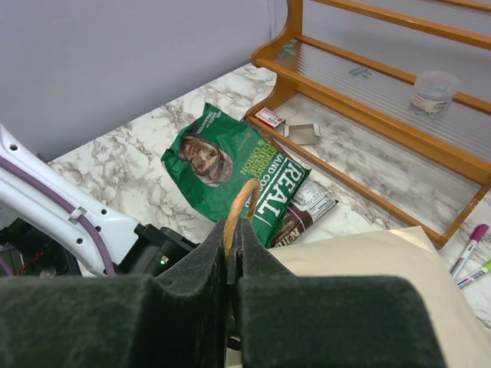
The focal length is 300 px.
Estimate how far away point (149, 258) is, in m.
0.301
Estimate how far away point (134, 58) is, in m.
0.766
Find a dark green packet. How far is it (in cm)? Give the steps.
Location: (219, 152)
Opposite edges: (174, 140), (287, 206)
Size in the image = sqrt((287 - 174)^2 + (206 - 140)^2) = 131 px
Physical size ≈ 22.3 cm
Distance = focal length * physical size / size in the image = 300 * 22.3 / 131 = 51.1 cm
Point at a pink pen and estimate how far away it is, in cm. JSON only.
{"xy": [478, 233], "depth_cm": 50.2}
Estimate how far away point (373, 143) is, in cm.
66.5
